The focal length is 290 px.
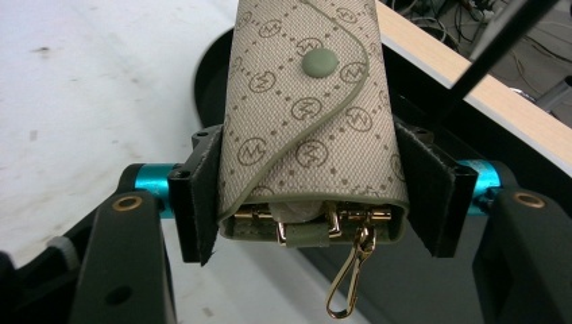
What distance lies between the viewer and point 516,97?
0.939 feet

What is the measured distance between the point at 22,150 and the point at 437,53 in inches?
14.28

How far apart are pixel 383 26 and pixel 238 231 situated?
0.30 meters

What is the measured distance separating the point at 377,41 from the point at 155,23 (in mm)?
219

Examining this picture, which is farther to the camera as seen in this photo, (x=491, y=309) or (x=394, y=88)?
(x=394, y=88)

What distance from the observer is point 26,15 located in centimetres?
23.6

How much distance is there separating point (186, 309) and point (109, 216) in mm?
105

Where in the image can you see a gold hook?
[347, 284]

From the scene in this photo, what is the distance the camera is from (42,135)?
18.6 centimetres

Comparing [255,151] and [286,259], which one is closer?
[255,151]

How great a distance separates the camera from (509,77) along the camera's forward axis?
4.118 ft

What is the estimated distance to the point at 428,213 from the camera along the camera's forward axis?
83mm

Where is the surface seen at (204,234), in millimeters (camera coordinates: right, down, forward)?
(-22, 20, 80)

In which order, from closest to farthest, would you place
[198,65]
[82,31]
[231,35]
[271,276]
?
[271,276], [198,65], [231,35], [82,31]

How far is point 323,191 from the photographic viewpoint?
0.08 m

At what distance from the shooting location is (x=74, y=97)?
203 mm

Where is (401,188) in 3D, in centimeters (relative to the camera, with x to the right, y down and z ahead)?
(3.5, 0.8, 8.8)

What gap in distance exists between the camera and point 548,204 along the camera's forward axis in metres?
0.07
